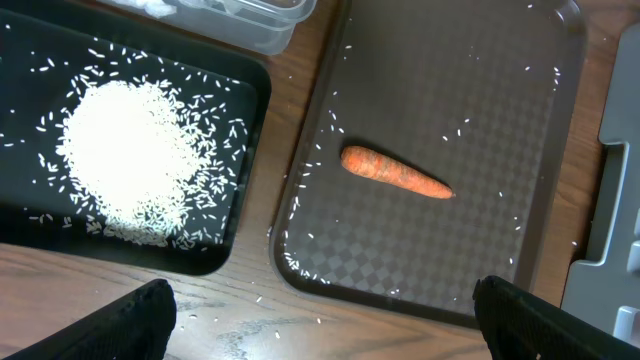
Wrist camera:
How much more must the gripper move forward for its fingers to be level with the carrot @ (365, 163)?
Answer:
The approach-axis offset between the TCP and the carrot @ (365, 163) is 21 centimeters.
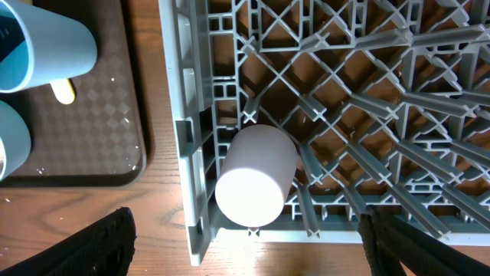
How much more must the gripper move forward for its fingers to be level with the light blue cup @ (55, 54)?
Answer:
The approach-axis offset between the TCP and the light blue cup @ (55, 54) is 14 centimeters.
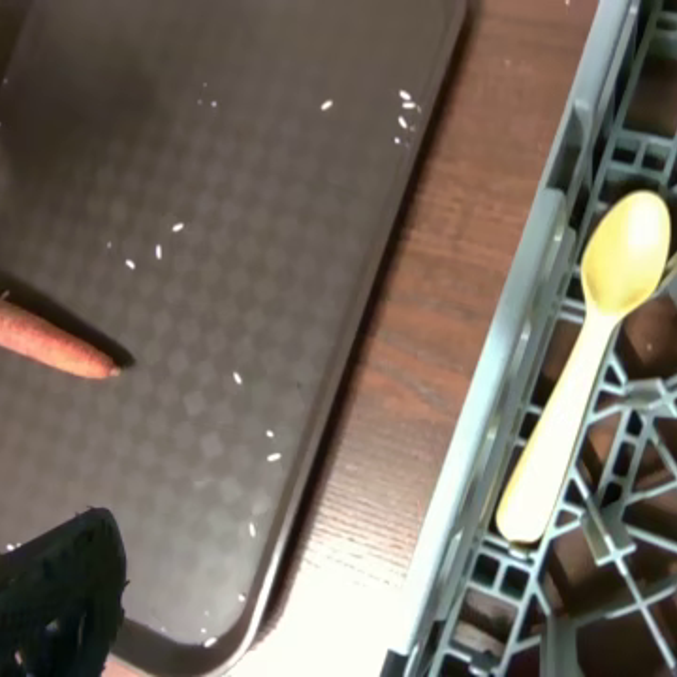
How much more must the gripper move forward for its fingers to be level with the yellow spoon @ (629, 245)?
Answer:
The approach-axis offset between the TCP and the yellow spoon @ (629, 245) is 18 centimeters.
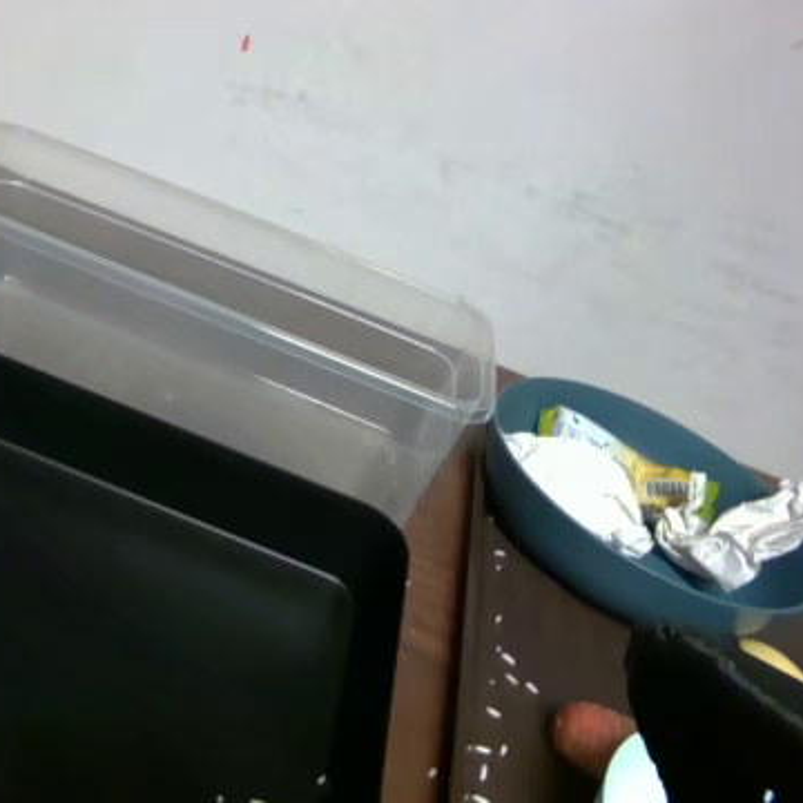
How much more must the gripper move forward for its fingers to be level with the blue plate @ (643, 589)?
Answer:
The approach-axis offset between the TCP and the blue plate @ (643, 589) is 22 centimeters.
